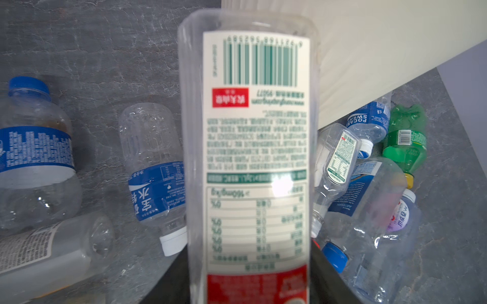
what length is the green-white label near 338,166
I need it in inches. 3.0 inches.
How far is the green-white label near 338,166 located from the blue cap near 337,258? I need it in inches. 4.5 inches.
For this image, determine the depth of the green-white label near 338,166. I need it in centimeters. 24.6 centimeters.
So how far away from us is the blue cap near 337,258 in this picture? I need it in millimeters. 226 millimeters.
